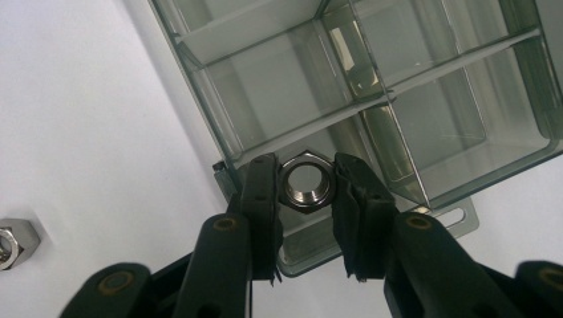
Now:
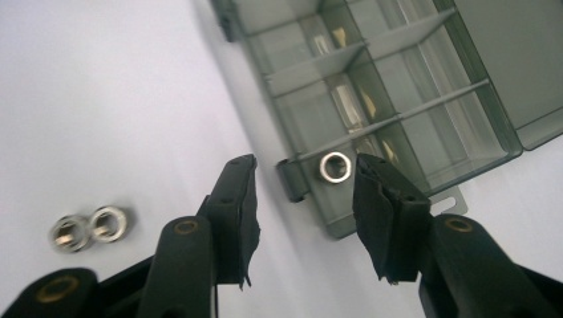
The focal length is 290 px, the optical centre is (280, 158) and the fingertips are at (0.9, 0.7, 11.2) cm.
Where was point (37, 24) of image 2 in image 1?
out of view
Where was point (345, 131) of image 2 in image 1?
[319, 111]
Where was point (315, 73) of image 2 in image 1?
[270, 23]
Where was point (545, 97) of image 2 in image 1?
out of view
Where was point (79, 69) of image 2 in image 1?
out of view
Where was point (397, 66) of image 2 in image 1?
[400, 4]
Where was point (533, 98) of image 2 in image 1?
out of view
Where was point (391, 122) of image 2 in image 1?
[378, 104]
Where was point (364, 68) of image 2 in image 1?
[342, 13]
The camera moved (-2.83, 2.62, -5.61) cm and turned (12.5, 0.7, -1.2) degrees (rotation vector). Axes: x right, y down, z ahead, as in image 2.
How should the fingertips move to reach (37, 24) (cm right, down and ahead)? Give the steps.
In image 1: out of view, so can't triangulate
Depth ≈ 19.1 cm
Right of the camera ≈ -16.2 cm
Down from the camera ≈ -9.0 cm
Offset = (right, down, depth) - fingertips = (-16.2, -9.0, 19.1) - (0.9, 0.7, 11.2) = (-17.1, -9.7, 7.9) cm
Between the fingers? no
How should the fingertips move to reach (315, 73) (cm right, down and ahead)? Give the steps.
In image 1: (270, 23)
Lens distortion: small
Corrected for the turn = (270, 23) rotated by (-12.5, -0.7, 1.2) degrees = (269, 94)
Parallax in x = 269 - 315 = -46 px
Pixels from centre = 269 - 280 = -11 px
Depth = (focal length × move right - pixels from centre × move ahead) / parallax = (290 × (-2.83) - (-11) × (-5.61)) / (-46) = (-820.7 - 61.71) / (-46) = -882.41 / (-46) = 19.2 cm
Right of the camera = (x - centre x) × depth / focal length = (315 - 280) × 19.2 / 290 = 2.3 cm
Down from the camera = (y - centre y) × depth / focal length = (73 - 158) × 19.2 / 290 = -5.6 cm
Offset = (right, down, depth) - fingertips = (2.3, -5.6, 19.2) - (0.9, 0.7, 11.2) = (1.4, -6.3, 8.0) cm
Between the fingers? no
